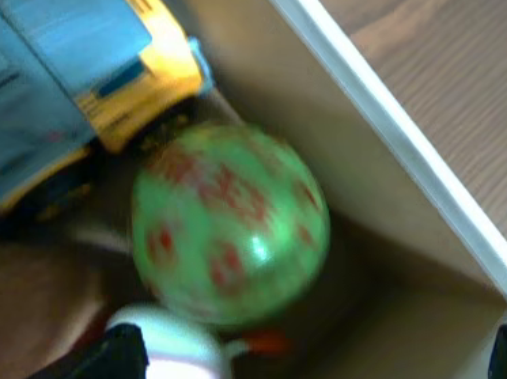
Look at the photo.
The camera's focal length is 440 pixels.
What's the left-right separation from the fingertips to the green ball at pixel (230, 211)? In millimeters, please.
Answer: 21 mm to the left
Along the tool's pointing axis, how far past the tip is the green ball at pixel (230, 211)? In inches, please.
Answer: about 1.5 in
